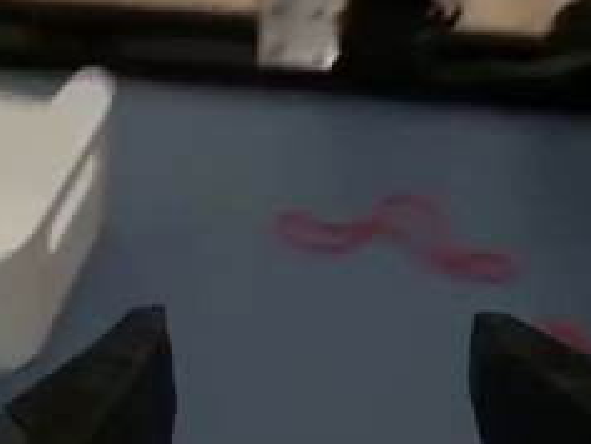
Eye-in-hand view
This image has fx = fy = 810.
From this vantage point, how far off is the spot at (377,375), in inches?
15.0 in from the camera.
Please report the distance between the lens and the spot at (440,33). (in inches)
Close to 22.8 in.
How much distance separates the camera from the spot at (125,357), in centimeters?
That's 8.7 cm.
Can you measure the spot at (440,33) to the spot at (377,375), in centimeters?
roughly 29.2 cm
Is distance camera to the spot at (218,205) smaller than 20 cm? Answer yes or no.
No.
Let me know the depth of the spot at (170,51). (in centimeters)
I'd say 53.8 cm.
